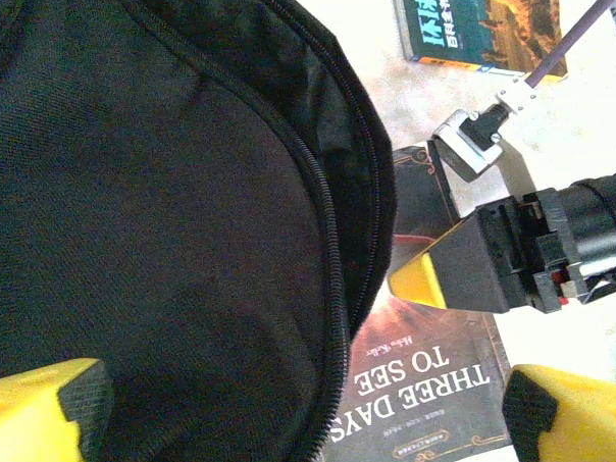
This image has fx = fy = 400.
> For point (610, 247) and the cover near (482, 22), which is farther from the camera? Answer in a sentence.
Looking at point (610, 247) and the cover near (482, 22), the one further back is the cover near (482, 22).
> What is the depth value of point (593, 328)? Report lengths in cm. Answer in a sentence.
The camera is separated from point (593, 328) by 39.8 centimeters.
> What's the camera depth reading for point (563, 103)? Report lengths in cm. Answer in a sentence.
Measured from the camera, point (563, 103) is 44.5 centimeters away.
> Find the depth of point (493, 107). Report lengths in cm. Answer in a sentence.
The distance from the camera to point (493, 107) is 24.1 centimeters.
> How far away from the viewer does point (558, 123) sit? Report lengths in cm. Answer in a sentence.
The z-distance from the camera to point (558, 123) is 43.5 centimeters.
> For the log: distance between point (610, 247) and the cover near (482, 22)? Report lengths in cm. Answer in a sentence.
From point (610, 247) to the cover near (482, 22) it is 27.7 centimeters.
